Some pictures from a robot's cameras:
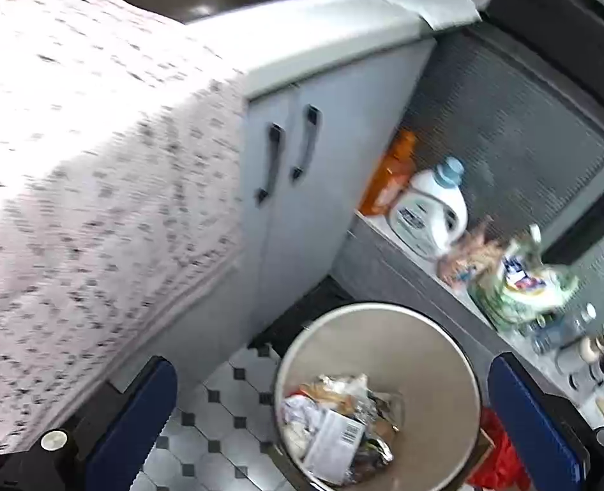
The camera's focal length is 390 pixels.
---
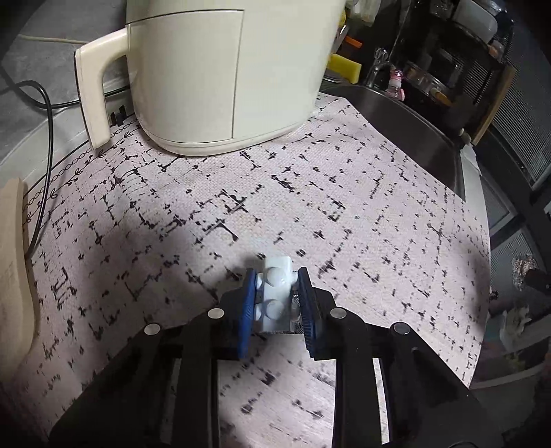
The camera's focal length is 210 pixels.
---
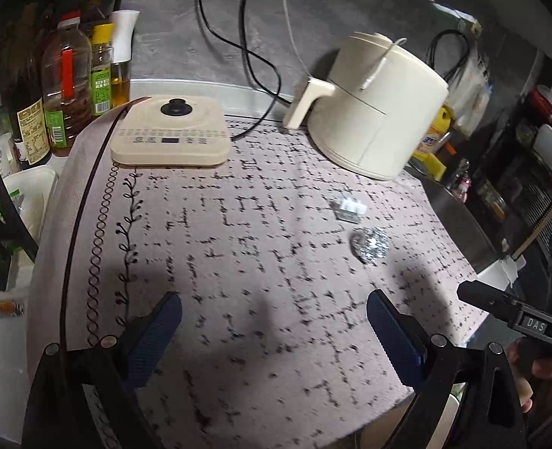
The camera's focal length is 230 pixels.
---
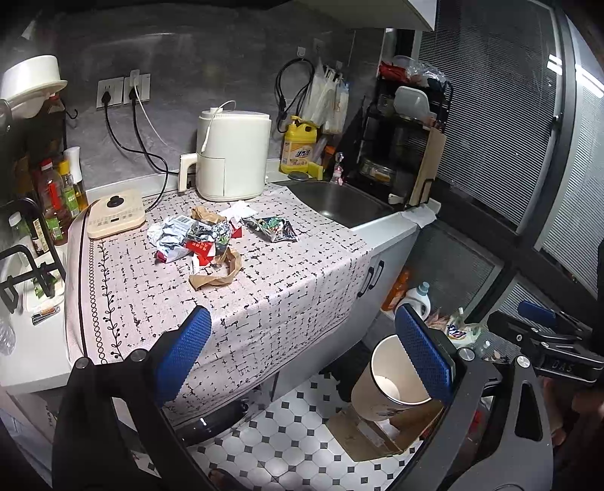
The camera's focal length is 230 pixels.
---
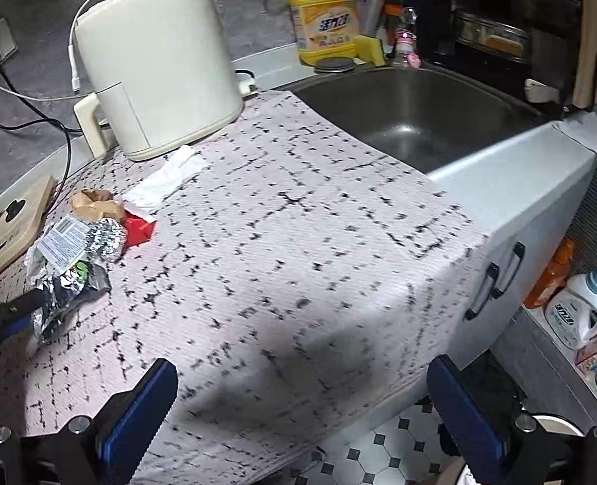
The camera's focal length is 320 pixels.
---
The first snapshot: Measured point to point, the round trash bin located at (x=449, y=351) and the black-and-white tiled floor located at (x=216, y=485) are 76.5 centimeters apart.
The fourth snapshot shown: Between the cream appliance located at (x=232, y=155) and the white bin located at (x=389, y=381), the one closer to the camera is the cream appliance.
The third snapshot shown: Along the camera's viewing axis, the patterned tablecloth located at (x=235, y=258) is 22.5 centimeters out.
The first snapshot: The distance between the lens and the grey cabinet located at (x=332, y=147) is 56.4 centimeters.
